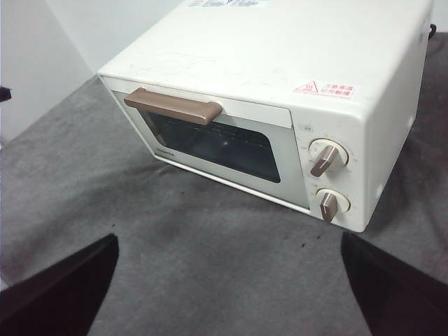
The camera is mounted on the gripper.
How far are the gripper fingertips from the handle located at (198, 112)? Answer: 22.0 cm
how far left or right do the fingers have to go to be in line with the red-printed warning sticker located at (318, 87) Answer: 7.5 cm right
How much should the hand move up or down, in its own frame, to line up with the red-printed warning sticker located at (318, 87)? Answer: 3.7 cm up
How far ahead along the tool axis is the red-printed warning sticker located at (318, 87) from the TCP? Answer: 17.4 cm
